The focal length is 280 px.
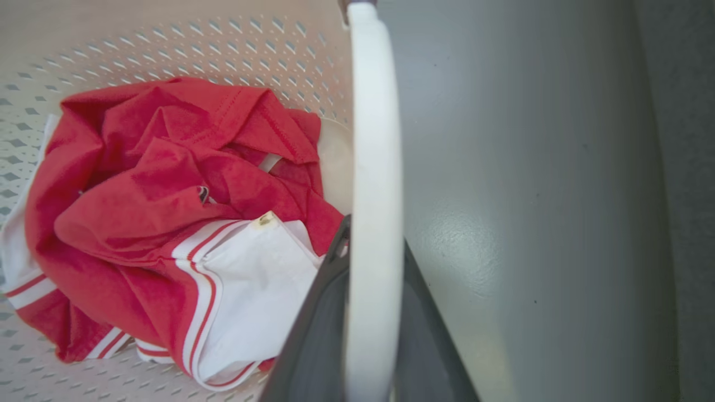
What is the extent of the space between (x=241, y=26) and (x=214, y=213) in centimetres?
10.3

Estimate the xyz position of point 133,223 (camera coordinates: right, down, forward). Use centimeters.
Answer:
(-11.6, 1.2, 13.9)

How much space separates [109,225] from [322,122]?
14.9cm

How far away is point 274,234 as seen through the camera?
0.518 ft

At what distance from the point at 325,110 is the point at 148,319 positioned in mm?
180

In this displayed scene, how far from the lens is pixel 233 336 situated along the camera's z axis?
15.1cm

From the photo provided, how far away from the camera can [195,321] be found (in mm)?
148

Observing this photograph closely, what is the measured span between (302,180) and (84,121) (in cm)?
13.8

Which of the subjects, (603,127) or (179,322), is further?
(603,127)

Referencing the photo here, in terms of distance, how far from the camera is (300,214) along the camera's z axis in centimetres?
19.2

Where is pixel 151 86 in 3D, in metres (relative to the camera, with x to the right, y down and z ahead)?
(-0.127, -0.070, 0.164)

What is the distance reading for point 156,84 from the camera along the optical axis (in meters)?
0.17

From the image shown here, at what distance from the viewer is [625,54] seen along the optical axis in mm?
182

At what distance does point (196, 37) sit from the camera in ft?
0.49

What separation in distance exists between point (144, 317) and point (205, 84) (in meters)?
0.15

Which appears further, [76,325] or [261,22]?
[76,325]

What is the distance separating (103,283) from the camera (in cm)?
15.4

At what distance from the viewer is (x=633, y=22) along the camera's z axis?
177mm

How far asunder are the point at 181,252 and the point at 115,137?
0.09m

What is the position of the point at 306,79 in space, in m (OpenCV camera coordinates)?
(-0.032, -0.078, 0.177)
